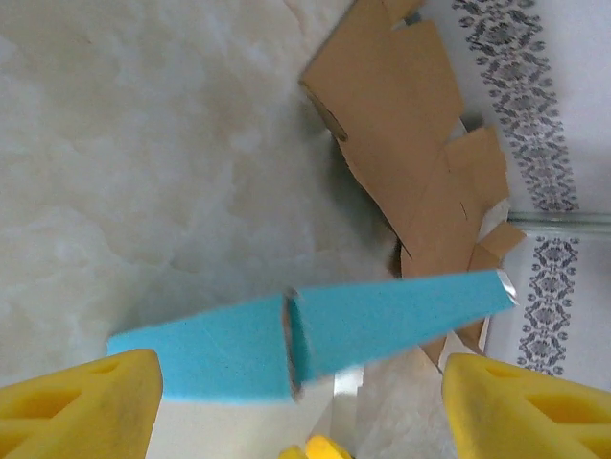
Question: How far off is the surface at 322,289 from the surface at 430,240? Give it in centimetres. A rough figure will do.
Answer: ~37 centimetres

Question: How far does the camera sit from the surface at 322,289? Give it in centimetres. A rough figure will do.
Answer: ~12 centimetres

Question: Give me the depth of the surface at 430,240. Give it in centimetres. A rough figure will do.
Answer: ~45 centimetres

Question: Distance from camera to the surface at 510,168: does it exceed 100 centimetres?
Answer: No

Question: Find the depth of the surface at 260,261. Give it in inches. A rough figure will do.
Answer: ~10 inches

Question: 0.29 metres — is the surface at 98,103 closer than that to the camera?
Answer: Yes

